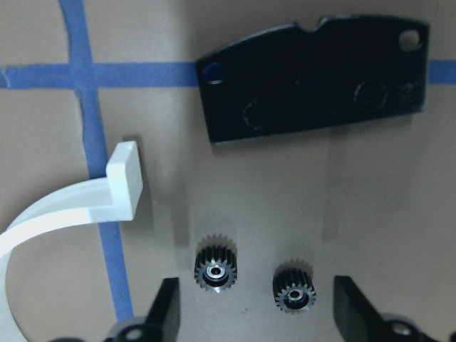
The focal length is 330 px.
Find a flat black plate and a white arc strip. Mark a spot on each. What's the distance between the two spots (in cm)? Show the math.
Flat black plate: at (313, 79), depth ≈ 12.9 cm
White arc strip: at (64, 207), depth ≈ 13.8 cm
Difference across the image ≈ 11.4 cm
Depth difference = 13.8 - 12.9 = 0.9 cm
Total distance = sqrt(difference across the image^2 + depth difference^2) = sqrt(11.4^2 + 0.9^2) = 11.4 cm
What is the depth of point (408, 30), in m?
0.125
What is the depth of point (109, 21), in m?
0.129
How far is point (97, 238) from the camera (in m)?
0.168
